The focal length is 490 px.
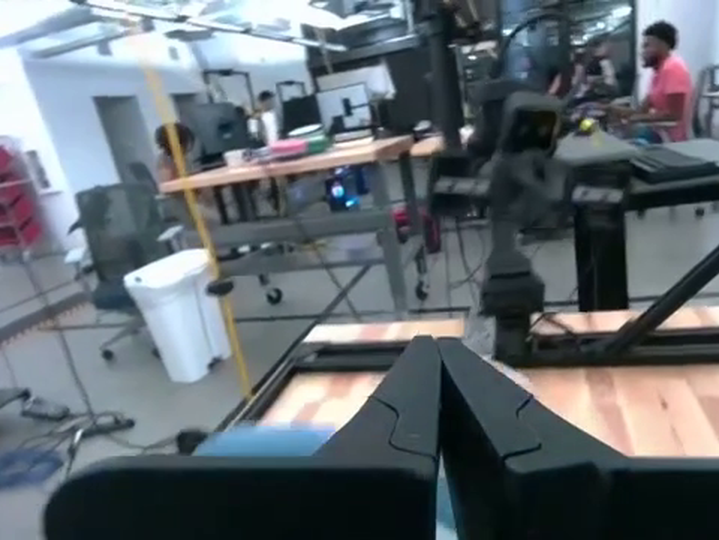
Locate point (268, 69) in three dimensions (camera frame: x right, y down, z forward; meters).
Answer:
(-0.927, -2.075, 5.133)

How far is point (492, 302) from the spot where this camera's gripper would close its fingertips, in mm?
610

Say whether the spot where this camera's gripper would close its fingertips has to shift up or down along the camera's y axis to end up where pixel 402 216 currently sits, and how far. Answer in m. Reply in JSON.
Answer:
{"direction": "up", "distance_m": 0.377}

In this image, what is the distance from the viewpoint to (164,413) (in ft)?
8.452

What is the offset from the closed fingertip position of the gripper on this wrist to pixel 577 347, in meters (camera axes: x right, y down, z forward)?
(0.313, 0.097, 0.603)

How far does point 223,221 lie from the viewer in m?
3.351

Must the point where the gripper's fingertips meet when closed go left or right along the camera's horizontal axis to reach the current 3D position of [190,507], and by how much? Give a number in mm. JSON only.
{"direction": "left", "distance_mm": 31}

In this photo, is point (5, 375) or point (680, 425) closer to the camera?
point (680, 425)

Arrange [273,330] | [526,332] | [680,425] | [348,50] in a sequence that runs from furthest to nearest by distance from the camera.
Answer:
[348,50]
[273,330]
[526,332]
[680,425]

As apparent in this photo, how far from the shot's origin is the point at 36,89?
4.977 meters

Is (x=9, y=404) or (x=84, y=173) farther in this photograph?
(x=84, y=173)

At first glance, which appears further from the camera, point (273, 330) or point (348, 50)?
point (348, 50)

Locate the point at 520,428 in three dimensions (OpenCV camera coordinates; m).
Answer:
(0.021, 0.021, 0.062)

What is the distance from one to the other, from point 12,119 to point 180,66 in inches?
65.82

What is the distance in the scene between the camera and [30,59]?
4924 mm

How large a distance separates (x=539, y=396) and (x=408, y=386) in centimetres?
63.5

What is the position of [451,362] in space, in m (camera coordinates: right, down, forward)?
(0.017, 0.017, 0.087)

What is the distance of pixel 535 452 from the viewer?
5.6cm

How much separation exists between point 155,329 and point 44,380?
1087mm

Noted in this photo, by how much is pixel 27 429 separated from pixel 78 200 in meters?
1.476

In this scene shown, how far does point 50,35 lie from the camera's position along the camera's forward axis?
4.963 m

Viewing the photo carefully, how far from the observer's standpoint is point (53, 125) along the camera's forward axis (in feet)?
16.586

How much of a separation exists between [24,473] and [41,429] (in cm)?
41.0

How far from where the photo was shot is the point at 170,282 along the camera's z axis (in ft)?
8.589

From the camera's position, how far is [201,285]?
2.802 metres

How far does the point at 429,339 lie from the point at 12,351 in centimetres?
467.4

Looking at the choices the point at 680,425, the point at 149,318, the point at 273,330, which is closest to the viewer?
the point at 680,425
